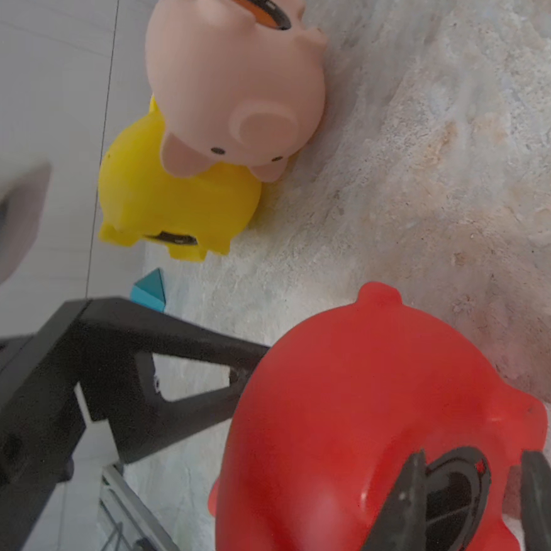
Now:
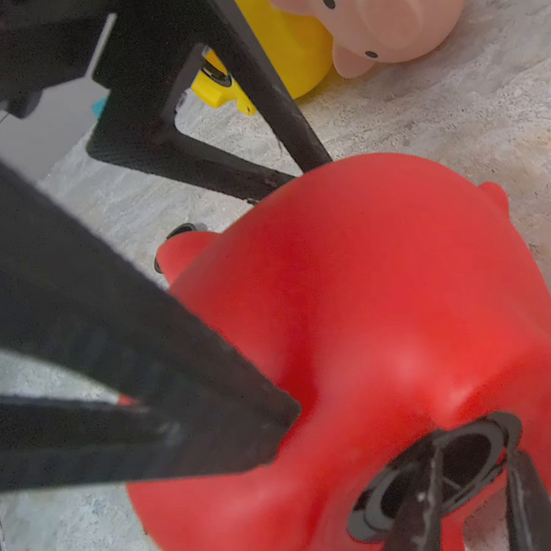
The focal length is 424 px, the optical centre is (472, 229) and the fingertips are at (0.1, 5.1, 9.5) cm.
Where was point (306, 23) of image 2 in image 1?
[217, 169]
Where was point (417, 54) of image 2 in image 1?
[311, 132]
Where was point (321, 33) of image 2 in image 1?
[233, 168]
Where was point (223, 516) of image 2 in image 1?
out of view
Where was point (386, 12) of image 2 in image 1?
[261, 131]
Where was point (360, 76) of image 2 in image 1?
[284, 172]
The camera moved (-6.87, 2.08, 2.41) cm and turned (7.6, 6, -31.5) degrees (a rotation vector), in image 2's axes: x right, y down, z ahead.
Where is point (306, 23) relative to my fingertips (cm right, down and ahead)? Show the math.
Same point in image 1: (217, 169)
Lens distortion: small
Corrected for the turn = (217, 169) rotated by (-7.6, -6, 31.5) degrees = (222, 81)
Shift in x = 222 − 306 = -84 px
Pixels from centre = 222 − 472 = -250 px
Depth = (focal length × move right − pixels from centre × move ahead) / shift = (424 × (-6.87) − (-250) × 2.41) / (-84) = (-2912.88 − (-602.5)) / (-84) = -2310.38 / (-84) = 27.5 cm
Right of the camera ≈ -10.8 cm
Down from the camera ≈ -12.5 cm
From the fingertips = (right, down, depth) − fingertips = (-10.8, -12.5, 27.5) − (0.1, 5.1, 9.5) = (-10.9, -17.6, 18.0) cm
Between the fingers? no
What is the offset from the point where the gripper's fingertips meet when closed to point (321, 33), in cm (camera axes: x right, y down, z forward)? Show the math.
Same point in image 1: (233, 168)
Lens distortion: small
Corrected for the turn = (233, 168) rotated by (-7.6, -6, 31.5) degrees = (237, 89)
Shift in x = 237 − 321 = -84 px
Pixels from centre = 237 − 472 = -235 px
Depth = (focal length × move right − pixels from centre × move ahead) / shift = (424 × (-6.87) − (-235) × 2.41) / (-84) = (-2912.88 − (-566.35)) / (-84) = -2346.53 / (-84) = 27.9 cm
Right of the camera ≈ -10.0 cm
Down from the camera ≈ -12.0 cm
From the fingertips = (right, down, depth) − fingertips = (-10.0, -12.0, 27.9) − (0.1, 5.1, 9.5) = (-10.1, -17.1, 18.4) cm
Between the fingers? no
